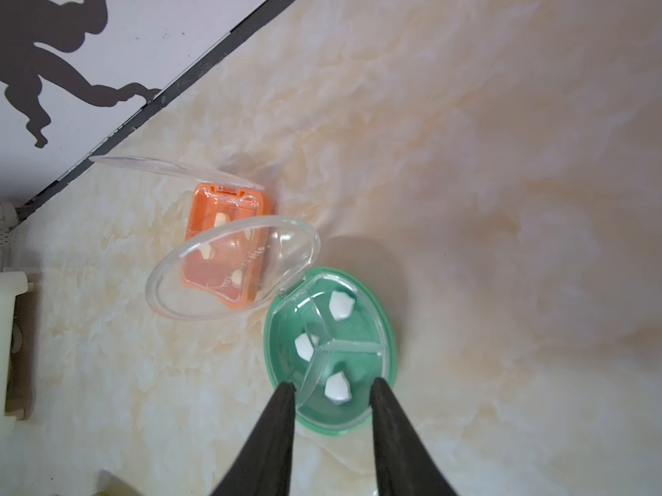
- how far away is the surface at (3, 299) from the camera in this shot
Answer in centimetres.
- approx. 32.9cm
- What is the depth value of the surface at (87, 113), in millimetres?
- approx. 307mm
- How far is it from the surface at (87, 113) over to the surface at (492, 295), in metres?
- approx. 0.418m
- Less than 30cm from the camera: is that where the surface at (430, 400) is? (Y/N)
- Y
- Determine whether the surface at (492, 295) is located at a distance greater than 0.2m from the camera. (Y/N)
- N
